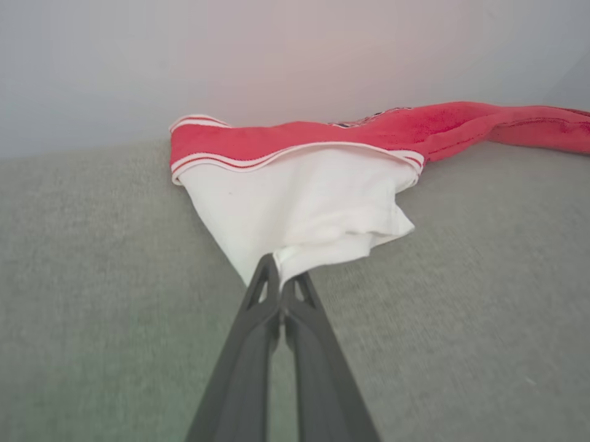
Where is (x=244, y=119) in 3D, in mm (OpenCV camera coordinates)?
(-60, -121, 353)

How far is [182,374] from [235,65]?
0.280 m

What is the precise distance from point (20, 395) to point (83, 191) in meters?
0.119

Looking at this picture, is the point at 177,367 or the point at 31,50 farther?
the point at 31,50

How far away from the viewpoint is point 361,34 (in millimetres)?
312

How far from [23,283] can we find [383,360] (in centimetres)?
18.9

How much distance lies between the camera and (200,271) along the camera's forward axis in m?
0.164

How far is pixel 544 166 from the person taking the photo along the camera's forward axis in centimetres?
24.9

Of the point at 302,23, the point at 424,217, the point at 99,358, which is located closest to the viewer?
the point at 99,358

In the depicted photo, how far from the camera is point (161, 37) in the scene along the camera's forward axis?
0.258 m

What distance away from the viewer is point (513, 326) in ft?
0.527

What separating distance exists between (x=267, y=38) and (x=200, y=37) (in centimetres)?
6.4

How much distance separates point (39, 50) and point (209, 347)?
286 millimetres

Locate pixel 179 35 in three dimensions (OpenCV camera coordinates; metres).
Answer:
(-0.104, -0.168, 0.261)

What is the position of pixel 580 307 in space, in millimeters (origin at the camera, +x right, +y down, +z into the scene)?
(163, 50, 171)

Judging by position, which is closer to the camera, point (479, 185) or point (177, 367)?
point (177, 367)

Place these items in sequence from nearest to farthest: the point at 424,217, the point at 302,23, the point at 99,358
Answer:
the point at 99,358
the point at 424,217
the point at 302,23

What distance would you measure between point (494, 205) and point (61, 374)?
0.270 m

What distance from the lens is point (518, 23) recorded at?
35.3cm

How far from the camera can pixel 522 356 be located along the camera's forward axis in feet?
0.500

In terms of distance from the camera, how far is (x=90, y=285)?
154mm

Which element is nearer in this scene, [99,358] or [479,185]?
[99,358]

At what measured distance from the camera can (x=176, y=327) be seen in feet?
0.480
